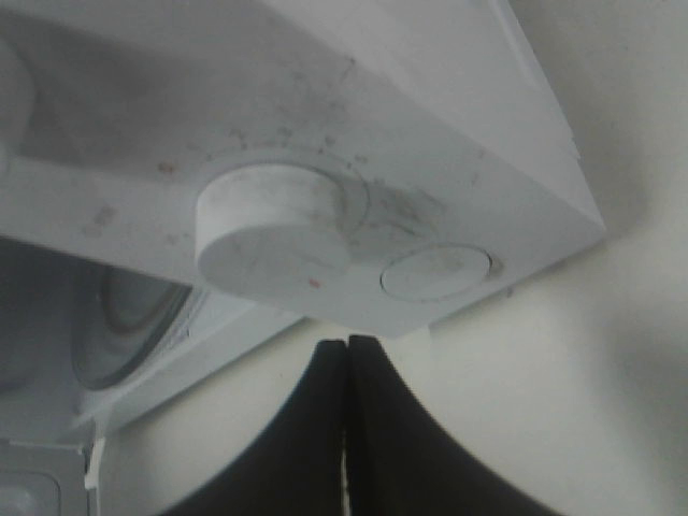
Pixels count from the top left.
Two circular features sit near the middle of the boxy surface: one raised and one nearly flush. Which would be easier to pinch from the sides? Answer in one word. Raised
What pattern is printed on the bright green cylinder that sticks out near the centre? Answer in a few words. It's plain and whitish, not green.
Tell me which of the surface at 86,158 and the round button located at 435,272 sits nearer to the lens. surface at 86,158
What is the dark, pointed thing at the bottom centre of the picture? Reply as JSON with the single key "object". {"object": "gripper"}
